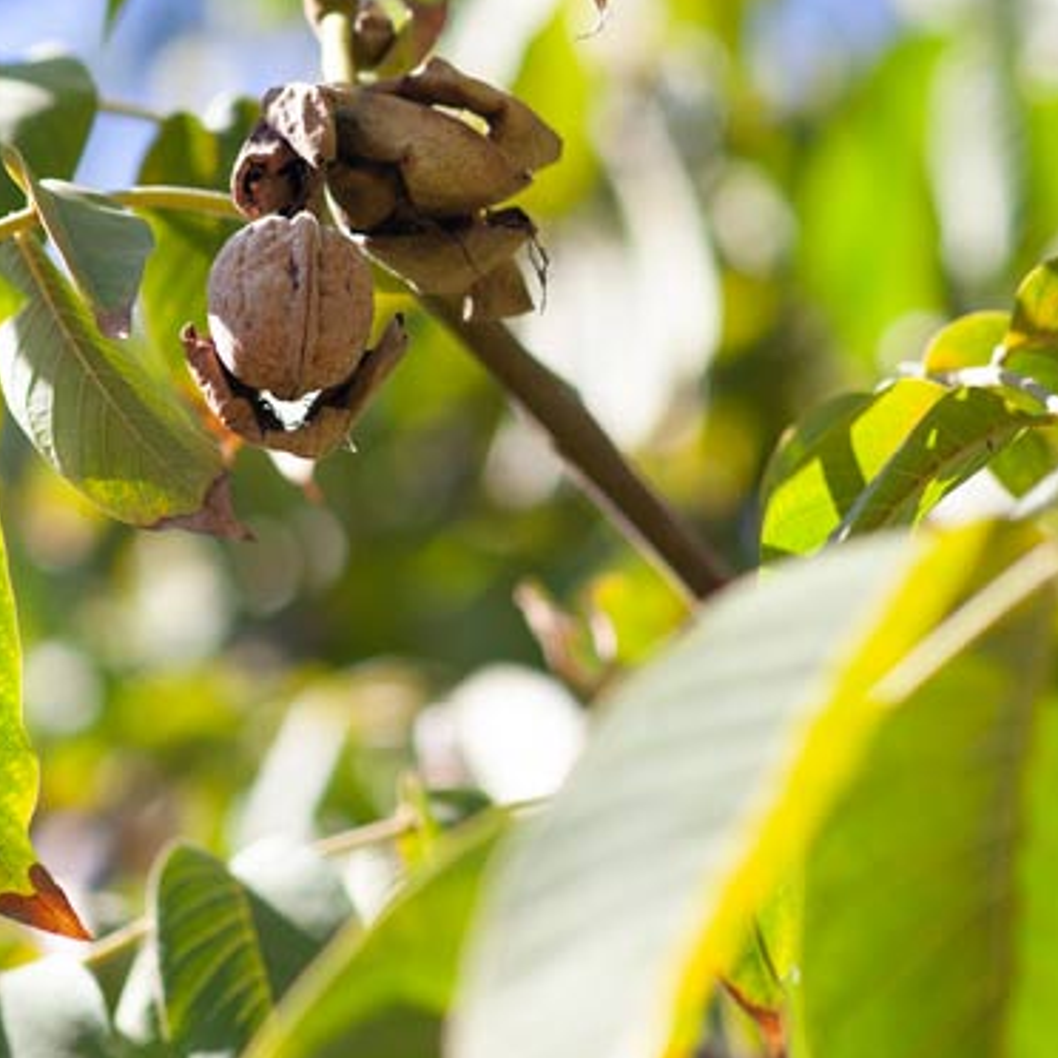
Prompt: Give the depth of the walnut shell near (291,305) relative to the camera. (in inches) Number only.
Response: 33.0

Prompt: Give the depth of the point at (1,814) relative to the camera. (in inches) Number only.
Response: 31.5

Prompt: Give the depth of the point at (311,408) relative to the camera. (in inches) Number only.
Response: 33.9

